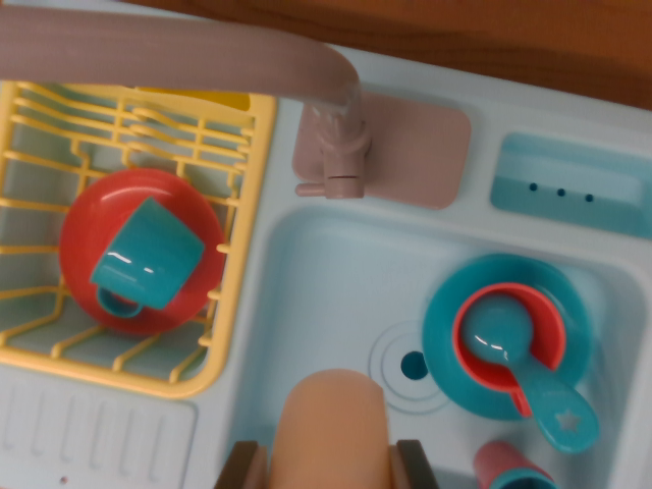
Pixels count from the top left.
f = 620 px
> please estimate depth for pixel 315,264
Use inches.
15.2
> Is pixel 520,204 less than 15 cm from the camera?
nope
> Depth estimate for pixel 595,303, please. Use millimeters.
373
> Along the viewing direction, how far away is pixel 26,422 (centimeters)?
34.0
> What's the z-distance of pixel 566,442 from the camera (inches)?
12.7
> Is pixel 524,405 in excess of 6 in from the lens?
yep
